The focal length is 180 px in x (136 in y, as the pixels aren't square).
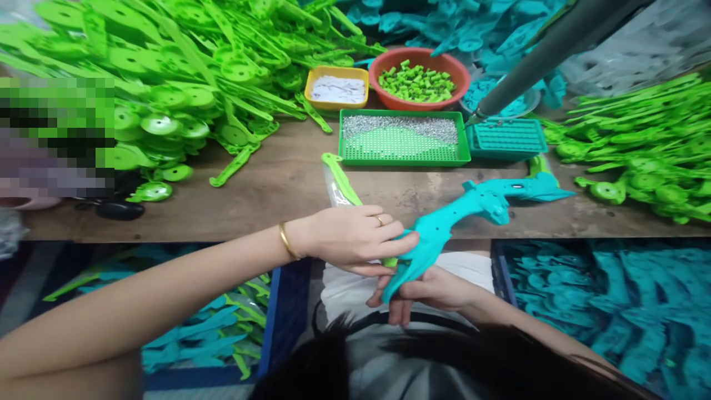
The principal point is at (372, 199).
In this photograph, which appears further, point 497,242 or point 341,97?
point 497,242

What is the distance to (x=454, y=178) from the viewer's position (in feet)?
1.148

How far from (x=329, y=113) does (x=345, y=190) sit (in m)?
0.274

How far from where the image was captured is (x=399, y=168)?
349mm

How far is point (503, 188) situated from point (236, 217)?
1.522 ft

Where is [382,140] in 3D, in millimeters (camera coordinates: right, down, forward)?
(21, -161, 357)

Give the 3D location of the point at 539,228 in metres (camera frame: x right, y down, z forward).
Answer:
(0.315, 0.072, 0.330)

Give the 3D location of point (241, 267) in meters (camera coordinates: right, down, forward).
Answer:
(-0.122, 0.084, 0.164)

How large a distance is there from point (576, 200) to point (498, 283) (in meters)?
0.329

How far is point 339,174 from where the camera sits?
0.726ft

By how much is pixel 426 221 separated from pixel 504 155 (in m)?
0.248

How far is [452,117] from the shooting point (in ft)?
1.204

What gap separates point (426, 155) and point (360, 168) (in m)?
0.139

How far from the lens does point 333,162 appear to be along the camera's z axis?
0.741 ft

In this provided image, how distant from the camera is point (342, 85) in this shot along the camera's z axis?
363 mm

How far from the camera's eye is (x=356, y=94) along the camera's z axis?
360 mm

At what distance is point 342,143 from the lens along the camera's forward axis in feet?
1.148

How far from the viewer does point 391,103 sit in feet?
1.154

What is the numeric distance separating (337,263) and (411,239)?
8.5cm
